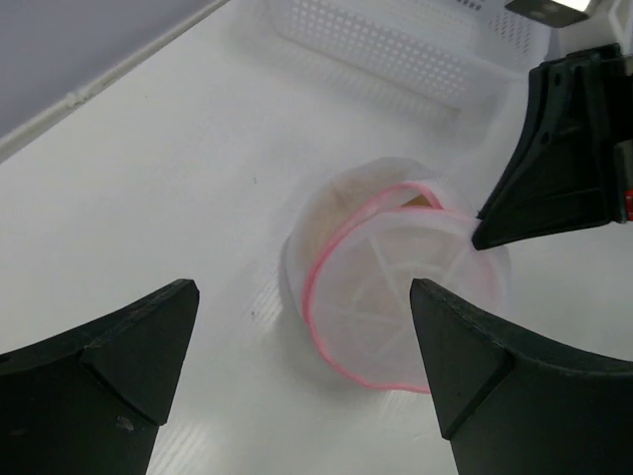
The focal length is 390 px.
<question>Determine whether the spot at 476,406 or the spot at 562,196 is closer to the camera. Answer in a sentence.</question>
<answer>Comparing the spot at 476,406 and the spot at 562,196, the smaller distance from the camera belongs to the spot at 476,406.</answer>
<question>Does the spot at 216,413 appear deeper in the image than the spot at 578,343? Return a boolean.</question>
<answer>false</answer>
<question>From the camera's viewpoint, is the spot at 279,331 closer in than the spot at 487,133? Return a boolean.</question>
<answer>true</answer>
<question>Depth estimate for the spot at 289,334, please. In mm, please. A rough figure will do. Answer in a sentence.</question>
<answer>The spot at 289,334 lies at roughly 369 millimetres from the camera.</answer>
